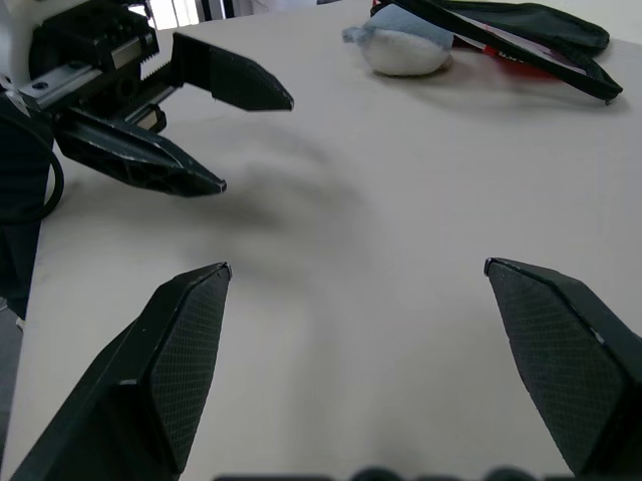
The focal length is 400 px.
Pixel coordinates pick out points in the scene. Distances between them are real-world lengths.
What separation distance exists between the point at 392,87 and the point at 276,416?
0.330m

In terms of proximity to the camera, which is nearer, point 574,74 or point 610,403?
point 610,403

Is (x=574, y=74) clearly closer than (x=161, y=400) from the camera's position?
No

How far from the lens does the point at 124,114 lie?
20.1 cm

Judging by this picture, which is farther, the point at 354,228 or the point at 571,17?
the point at 571,17

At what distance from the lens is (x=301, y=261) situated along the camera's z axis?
21.6 cm

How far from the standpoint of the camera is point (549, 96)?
1.172 feet

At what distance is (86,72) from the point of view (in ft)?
0.581

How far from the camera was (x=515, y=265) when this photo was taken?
0.303ft

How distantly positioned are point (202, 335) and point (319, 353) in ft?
0.320

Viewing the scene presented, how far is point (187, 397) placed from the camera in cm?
7.2

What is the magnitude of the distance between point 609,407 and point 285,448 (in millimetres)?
109

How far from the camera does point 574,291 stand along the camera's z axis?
0.074 m

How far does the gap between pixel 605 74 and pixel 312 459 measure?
0.386 metres

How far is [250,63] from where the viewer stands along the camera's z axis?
0.209 meters

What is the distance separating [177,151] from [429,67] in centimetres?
29.2

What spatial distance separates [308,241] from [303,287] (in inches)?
1.37

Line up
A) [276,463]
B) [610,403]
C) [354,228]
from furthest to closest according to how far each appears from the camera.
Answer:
1. [354,228]
2. [276,463]
3. [610,403]

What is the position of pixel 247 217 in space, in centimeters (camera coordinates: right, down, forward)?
(-3.9, -1.3, 24.4)

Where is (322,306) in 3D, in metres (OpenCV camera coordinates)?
(0.006, 0.033, 0.192)

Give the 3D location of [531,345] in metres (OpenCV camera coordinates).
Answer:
(0.046, 0.023, 0.082)

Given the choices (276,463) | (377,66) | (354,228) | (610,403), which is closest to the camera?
(610,403)

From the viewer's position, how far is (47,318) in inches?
8.05
